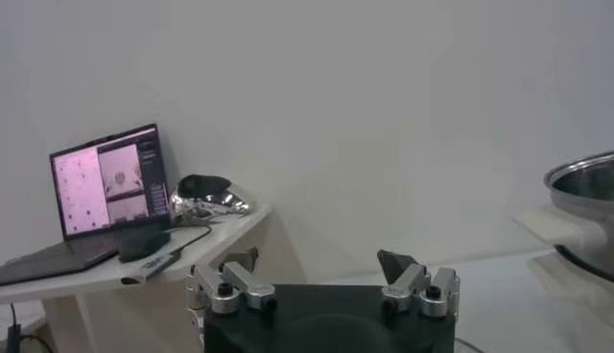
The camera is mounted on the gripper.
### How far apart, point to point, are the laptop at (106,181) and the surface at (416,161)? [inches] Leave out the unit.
30.7

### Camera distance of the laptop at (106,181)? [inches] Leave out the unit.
32.4

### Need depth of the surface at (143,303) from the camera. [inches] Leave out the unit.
35.7

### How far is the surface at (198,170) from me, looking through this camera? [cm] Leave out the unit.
80.4

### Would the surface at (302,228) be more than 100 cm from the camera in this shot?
no

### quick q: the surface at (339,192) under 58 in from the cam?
yes

